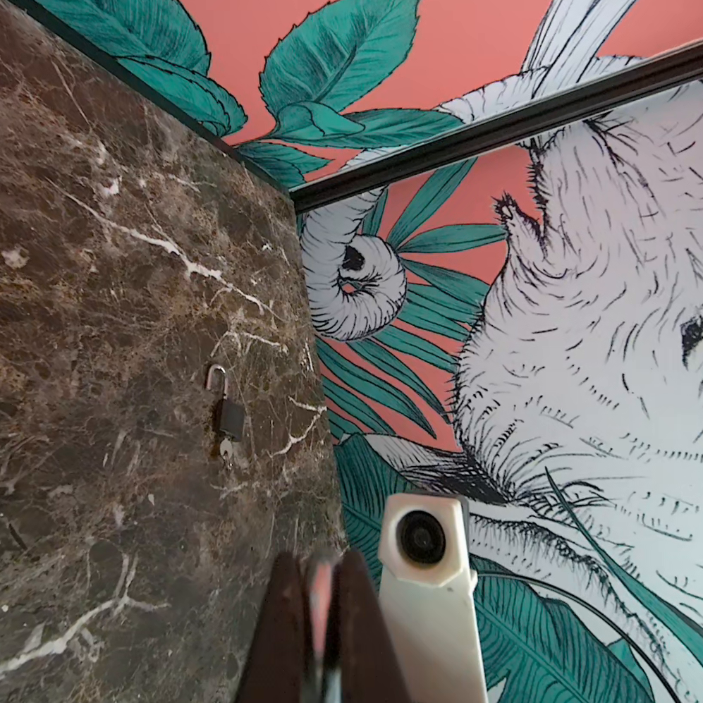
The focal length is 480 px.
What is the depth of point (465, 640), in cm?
19.9
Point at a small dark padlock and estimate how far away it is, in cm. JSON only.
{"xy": [227, 422], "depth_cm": 43.2}
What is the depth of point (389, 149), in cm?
71.7
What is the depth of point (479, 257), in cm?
69.8
